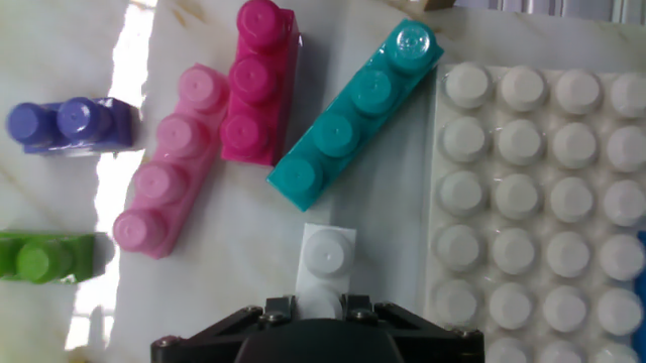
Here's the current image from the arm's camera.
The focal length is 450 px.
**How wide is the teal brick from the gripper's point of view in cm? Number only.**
3.1

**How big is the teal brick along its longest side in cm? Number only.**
12.1

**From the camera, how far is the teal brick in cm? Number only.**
26.2

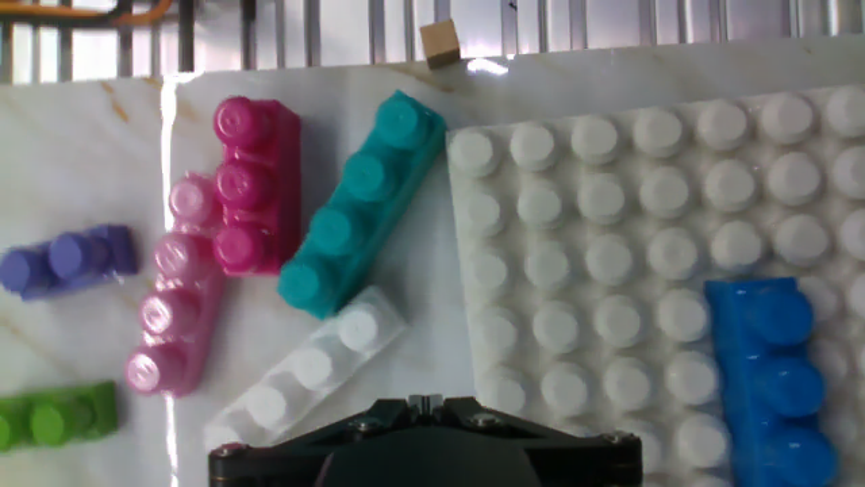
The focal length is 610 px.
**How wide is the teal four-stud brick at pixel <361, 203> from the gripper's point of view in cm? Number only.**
4.0

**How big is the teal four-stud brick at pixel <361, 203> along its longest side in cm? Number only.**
12.0

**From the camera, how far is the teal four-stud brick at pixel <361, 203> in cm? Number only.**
31.9

